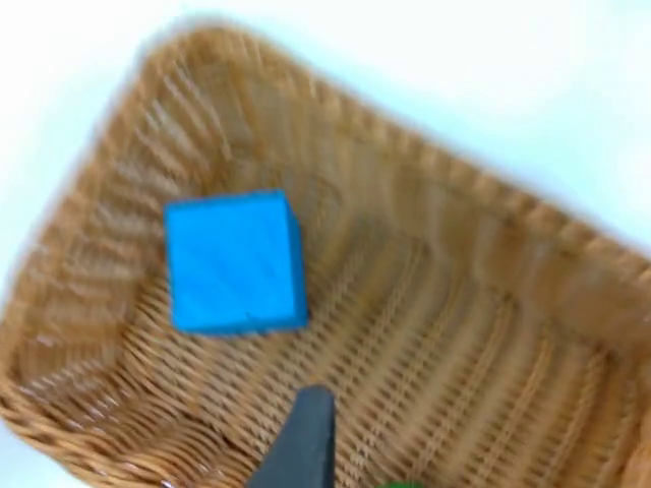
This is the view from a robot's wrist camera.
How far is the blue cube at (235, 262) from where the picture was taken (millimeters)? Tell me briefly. Depth: 253 millimeters.
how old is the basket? Can't tell the basket's age from a photo.
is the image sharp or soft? Soft and a bit blurry
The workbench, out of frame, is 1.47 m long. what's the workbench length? 1.47 m
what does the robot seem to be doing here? It looks like it's picking or placing items in a wicker basket.
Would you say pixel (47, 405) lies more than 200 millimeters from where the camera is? Yep.
